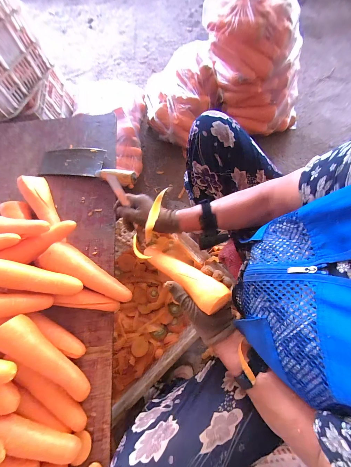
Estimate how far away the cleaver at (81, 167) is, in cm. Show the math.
Opposite edges: (41, 161), (135, 173)
Real size ≈ 24.5 cm
Size in pixels = √((135 − 41)² + (173 − 161)²) = 95 px
Focal length ≈ 200 px
Distance = focal length × real size / size in pixels = 200 × 24.5 / 95 = 51.6 cm
